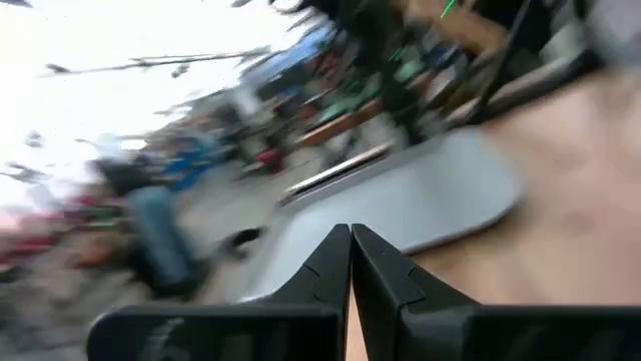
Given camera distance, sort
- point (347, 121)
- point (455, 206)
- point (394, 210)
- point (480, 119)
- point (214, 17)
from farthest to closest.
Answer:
1. point (214, 17)
2. point (347, 121)
3. point (480, 119)
4. point (394, 210)
5. point (455, 206)

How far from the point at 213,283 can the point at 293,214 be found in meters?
2.530

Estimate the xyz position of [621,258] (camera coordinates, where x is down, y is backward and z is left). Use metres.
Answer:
(0.063, -0.268, -0.249)

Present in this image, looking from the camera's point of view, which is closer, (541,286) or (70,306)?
(541,286)

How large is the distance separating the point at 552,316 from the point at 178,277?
3.640m

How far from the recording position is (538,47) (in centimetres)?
69.1

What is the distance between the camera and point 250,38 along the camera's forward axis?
210.25 inches

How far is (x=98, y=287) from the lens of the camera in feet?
10.262

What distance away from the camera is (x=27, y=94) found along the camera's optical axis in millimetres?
3946

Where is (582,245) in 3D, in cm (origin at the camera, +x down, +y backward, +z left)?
(5.8, -29.8, -24.2)

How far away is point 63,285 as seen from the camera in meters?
3.090

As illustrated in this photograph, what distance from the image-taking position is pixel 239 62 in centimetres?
538.6

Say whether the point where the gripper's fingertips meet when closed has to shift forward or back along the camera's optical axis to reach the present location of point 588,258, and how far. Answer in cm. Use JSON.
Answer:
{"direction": "forward", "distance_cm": 17.4}

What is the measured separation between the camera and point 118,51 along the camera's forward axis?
4.510 metres

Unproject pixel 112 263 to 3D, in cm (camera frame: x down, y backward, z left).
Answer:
(83.0, -333.6, 217.8)

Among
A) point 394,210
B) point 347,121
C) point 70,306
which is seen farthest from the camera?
point 70,306

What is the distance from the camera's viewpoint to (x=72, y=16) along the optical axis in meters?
4.191

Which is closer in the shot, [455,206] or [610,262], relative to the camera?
[610,262]

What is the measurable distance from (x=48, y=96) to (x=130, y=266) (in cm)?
266.0

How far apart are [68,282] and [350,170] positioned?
11.705ft

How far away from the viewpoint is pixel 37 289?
293.9 centimetres

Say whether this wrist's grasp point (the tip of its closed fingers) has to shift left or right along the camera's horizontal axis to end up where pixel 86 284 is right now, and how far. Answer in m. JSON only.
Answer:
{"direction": "left", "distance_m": 2.307}

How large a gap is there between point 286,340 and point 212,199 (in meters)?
6.019

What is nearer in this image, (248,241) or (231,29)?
(248,241)

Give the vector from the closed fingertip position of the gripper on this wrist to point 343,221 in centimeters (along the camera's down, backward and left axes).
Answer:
(5.2, -50.0, -2.8)

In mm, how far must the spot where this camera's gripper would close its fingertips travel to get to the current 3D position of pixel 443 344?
67

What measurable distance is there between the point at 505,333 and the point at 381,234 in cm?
47.2
